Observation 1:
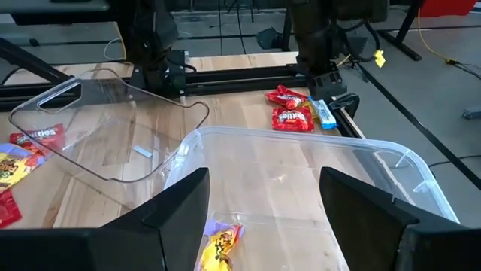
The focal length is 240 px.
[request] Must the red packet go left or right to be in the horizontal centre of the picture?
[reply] right
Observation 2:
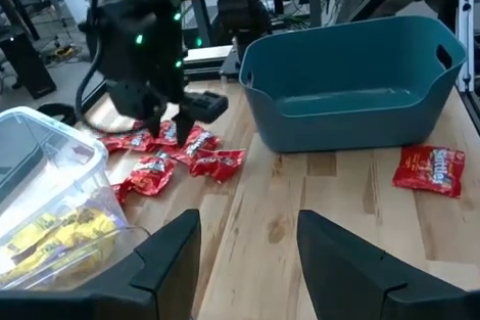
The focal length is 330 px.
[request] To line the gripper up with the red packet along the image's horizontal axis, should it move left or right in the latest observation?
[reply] right
